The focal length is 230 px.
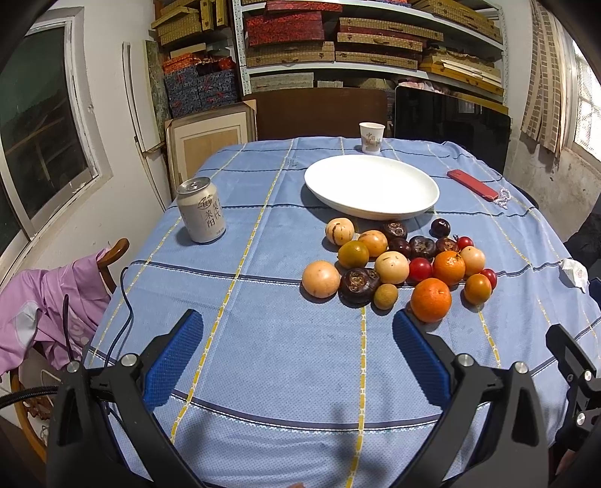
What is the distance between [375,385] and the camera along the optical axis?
175 mm

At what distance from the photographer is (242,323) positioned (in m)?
0.238

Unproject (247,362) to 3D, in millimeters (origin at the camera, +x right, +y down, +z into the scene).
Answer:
(-48, 113, 203)

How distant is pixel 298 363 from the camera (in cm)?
20.1

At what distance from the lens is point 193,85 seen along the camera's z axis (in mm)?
1189

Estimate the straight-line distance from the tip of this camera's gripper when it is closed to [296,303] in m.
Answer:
0.128

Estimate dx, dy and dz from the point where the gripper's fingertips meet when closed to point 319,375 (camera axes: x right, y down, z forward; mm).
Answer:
(21, 84, 59)

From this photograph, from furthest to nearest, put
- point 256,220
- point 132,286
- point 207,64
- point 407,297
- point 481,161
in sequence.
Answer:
point 207,64
point 481,161
point 256,220
point 132,286
point 407,297

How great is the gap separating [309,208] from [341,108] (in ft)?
3.811

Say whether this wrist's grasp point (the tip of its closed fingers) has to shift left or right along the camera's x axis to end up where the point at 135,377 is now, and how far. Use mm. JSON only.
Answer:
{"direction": "left", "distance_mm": 57}

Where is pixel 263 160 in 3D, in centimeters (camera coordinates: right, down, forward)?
(-9.0, -23.6, 59.2)

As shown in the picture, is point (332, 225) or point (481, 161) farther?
point (481, 161)

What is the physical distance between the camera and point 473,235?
1.031 feet

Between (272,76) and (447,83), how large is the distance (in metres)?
1.175

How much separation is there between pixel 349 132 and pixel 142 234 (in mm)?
1478

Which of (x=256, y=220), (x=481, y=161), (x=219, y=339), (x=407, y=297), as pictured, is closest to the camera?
(x=219, y=339)

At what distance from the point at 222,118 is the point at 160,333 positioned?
139.9 centimetres

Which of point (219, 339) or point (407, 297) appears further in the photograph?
point (407, 297)

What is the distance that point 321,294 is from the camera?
0.818 ft

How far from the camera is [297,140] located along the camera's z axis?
0.701 metres

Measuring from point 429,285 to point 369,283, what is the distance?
0.222 ft

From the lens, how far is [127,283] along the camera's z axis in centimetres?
28.2

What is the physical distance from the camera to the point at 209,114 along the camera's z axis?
1.238 m

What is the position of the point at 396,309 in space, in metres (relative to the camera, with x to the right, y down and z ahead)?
(0.111, 0.070, 0.236)

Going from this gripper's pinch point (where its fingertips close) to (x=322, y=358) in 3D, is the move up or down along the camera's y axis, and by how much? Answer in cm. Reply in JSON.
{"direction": "down", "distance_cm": 7.2}

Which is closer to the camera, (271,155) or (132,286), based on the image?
(132,286)

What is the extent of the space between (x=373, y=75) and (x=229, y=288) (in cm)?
156.1
